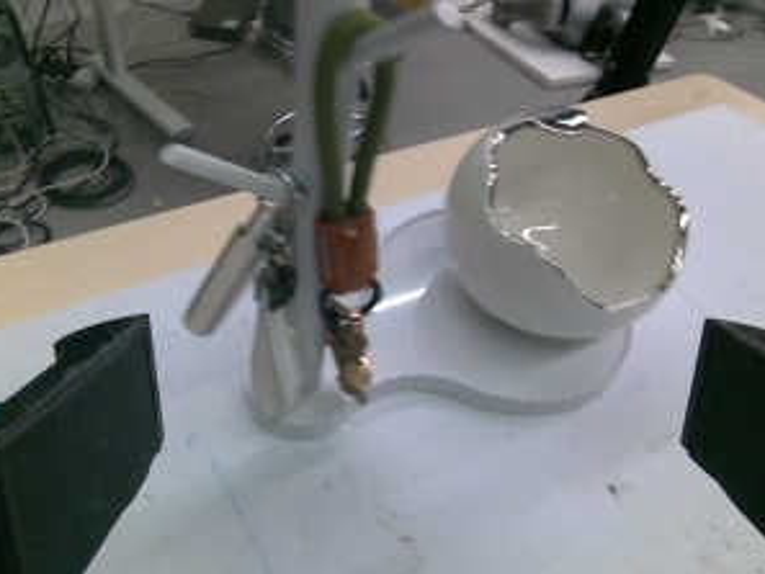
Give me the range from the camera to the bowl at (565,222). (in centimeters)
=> I'd estimate 36.1 cm.
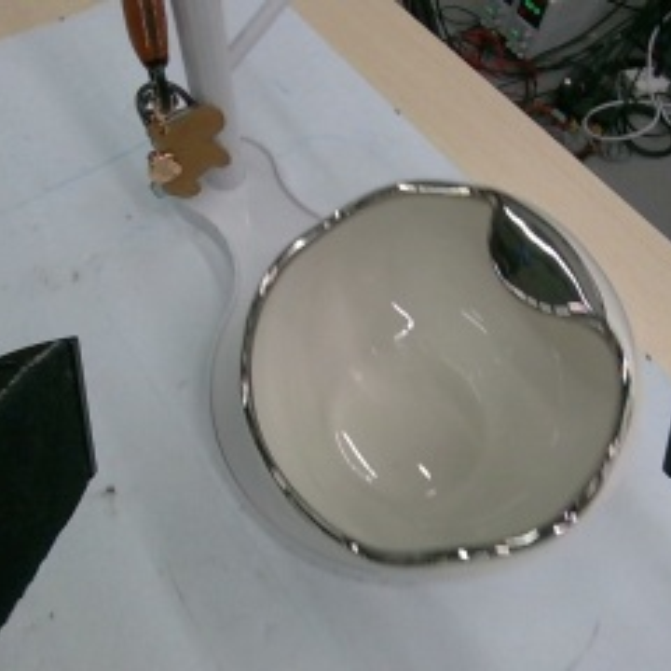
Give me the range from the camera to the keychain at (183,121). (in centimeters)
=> I'd estimate 26.2 cm.
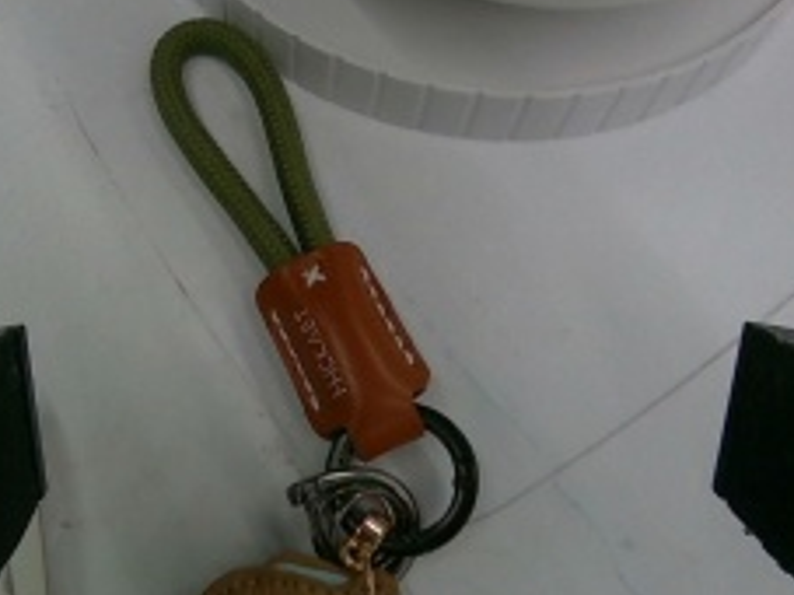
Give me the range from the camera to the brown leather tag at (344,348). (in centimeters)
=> I'd estimate 13.9 cm.
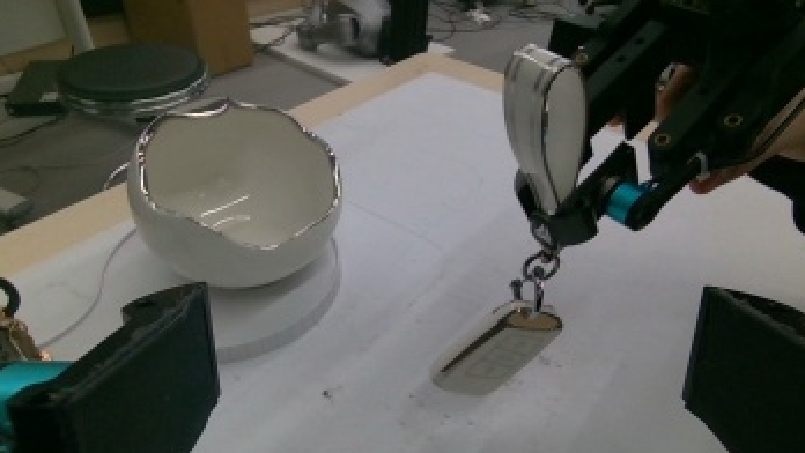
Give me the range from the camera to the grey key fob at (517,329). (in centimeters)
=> I'd estimate 24.3 cm.
